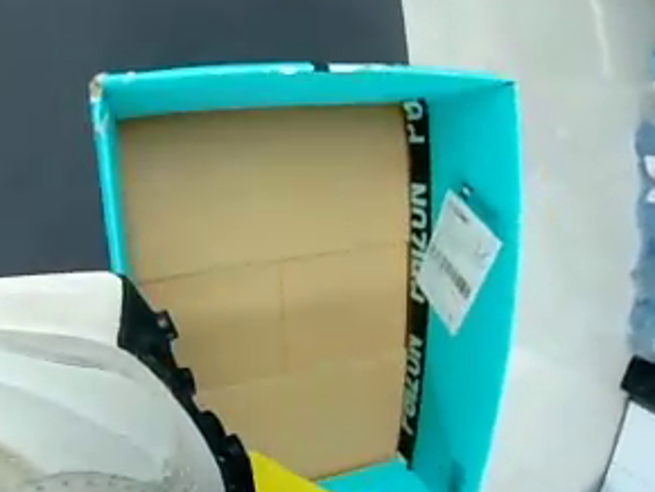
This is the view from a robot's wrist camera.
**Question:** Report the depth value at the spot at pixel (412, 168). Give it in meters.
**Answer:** It's about 0.459 meters away.

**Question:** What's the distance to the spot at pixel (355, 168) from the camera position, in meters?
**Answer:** Around 0.443 meters.

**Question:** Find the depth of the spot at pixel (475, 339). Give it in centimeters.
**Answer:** Estimated at 39.7 centimeters.

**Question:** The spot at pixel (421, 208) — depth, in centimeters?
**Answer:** Somewhere near 45.5 centimeters.

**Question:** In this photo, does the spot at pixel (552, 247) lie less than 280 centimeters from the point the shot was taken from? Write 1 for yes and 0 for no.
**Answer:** 1

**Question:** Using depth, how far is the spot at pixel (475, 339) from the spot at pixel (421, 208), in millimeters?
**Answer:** It comes to 133 millimeters.

